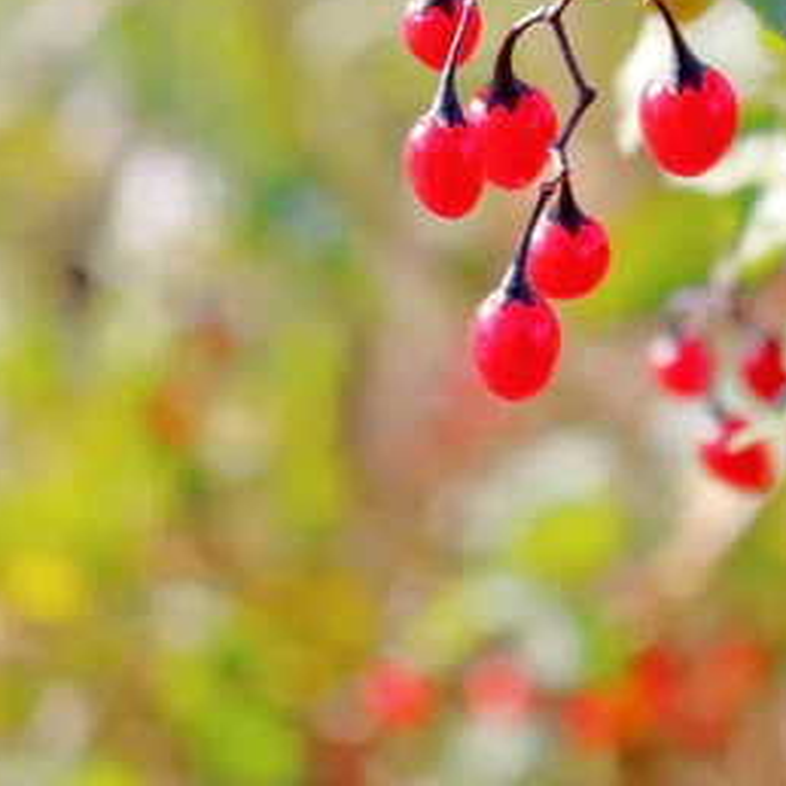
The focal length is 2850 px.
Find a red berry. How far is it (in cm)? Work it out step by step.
Pixel: (690, 120)
Endpoints: (677, 175), (699, 65)
Size in pixels = √((699 − 677)² + (175 − 65)²) = 112 px
Actual size ≈ 1.0 cm
Depth = focal length × actual size / size in pixels = 2850 × 1.0 / 112 = 25.4 cm
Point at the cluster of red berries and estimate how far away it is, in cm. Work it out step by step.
Pixel: (522, 159)
Endpoints: (519, 31), (531, 394)
Size in pixels = √((531 − 519)² + (394 − 31)²) = 363 px
Actual size ≈ 3.4 cm
Depth = focal length × actual size / size in pixels = 2850 × 3.4 / 363 = 26.7 cm
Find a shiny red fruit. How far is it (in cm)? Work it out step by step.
Pixel: (516, 342)
Endpoints: (510, 284), (516, 400)
Size in pixels = √((516 − 510)² + (400 − 284)²) = 116 px
Actual size ≈ 1.1 cm
Depth = focal length × actual size / size in pixels = 2850 × 1.1 / 116 = 27.0 cm
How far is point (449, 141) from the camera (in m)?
0.26
